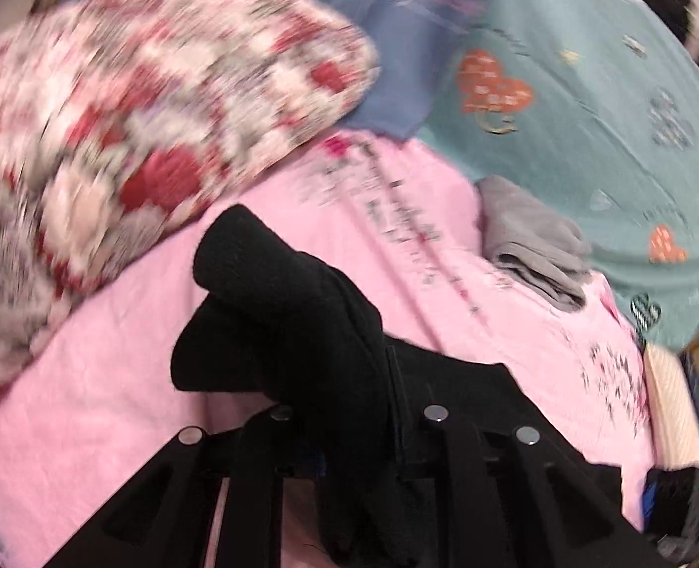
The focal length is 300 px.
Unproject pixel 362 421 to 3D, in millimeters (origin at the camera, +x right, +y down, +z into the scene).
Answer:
(3, 39, 80)

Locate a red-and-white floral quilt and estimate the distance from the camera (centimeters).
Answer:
(135, 127), 15.5 centimeters

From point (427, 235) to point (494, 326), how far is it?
5.78 inches

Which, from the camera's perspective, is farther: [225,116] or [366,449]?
[225,116]

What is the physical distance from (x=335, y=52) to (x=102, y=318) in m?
0.419

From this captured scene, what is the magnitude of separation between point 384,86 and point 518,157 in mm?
297

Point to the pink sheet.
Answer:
(110, 384)

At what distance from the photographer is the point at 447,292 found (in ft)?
1.137

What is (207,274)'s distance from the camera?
0.262 ft

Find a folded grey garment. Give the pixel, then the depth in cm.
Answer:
(530, 240), 39.3 cm

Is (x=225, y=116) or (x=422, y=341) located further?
(x=422, y=341)

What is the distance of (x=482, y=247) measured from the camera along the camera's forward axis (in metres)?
0.436

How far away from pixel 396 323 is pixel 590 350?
0.435m

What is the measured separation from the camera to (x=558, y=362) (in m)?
0.366

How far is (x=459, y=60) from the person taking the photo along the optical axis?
435 millimetres

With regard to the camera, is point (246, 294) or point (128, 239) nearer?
point (246, 294)

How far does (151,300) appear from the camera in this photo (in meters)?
0.199

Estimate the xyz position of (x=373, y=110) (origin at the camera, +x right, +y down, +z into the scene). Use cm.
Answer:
(4.2, -30.7, 47.6)

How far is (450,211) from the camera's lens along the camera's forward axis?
1.509 ft

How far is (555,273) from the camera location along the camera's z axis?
39.3 centimetres
